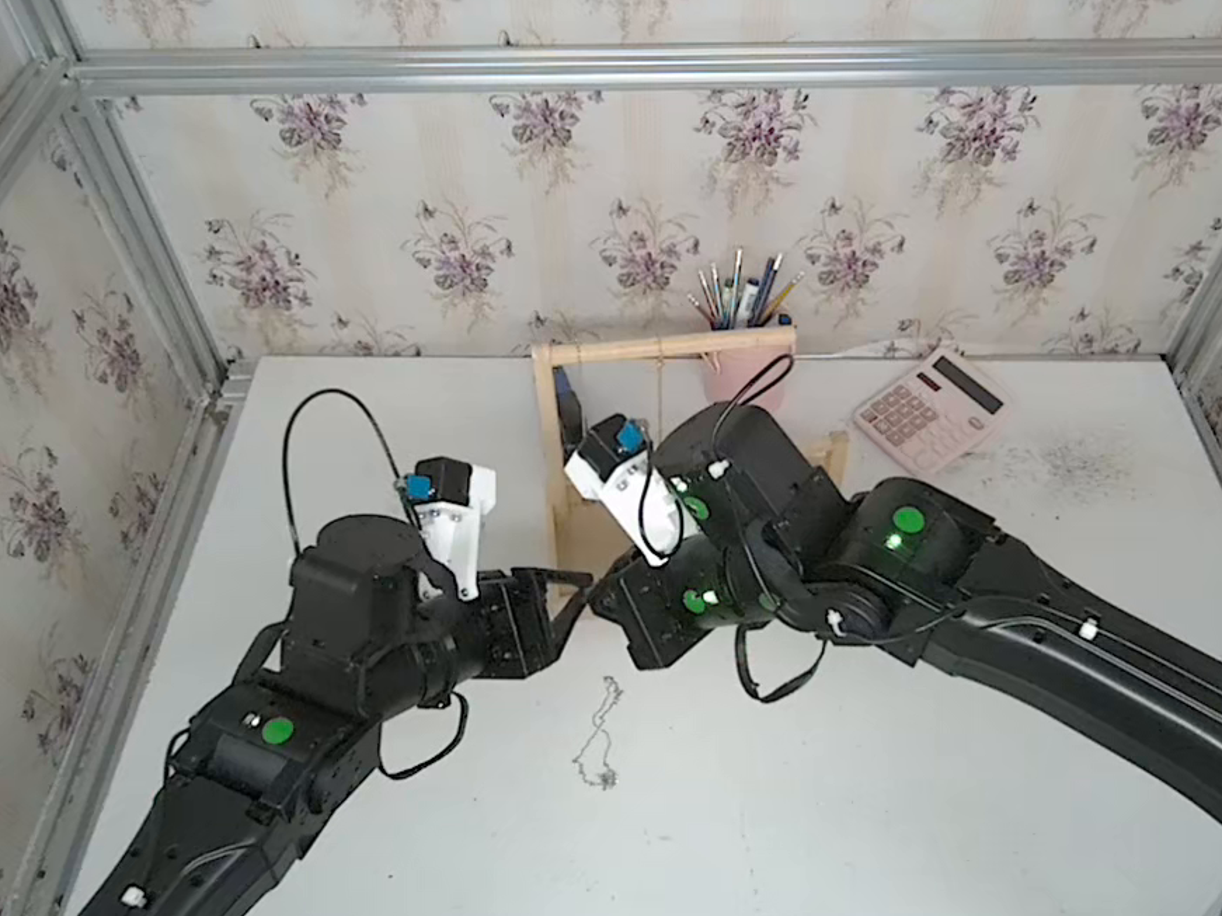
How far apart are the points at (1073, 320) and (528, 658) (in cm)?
88.6
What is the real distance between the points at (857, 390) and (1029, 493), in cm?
22.3
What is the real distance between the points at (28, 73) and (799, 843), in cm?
95.4
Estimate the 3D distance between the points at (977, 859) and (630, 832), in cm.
29.3
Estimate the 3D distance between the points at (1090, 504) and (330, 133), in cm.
88.8
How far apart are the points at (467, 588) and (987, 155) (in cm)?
74.7
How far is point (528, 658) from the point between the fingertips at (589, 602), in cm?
7.9
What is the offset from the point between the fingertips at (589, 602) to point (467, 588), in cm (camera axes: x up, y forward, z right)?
1.5, -4.0, -7.6
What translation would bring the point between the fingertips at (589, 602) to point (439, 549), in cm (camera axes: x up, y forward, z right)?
4.0, -4.1, -9.4
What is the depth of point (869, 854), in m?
0.862
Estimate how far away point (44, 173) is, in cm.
96.6
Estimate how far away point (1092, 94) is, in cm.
102.4
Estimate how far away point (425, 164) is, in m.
1.068
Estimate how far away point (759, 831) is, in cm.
87.5
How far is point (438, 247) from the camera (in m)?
1.148
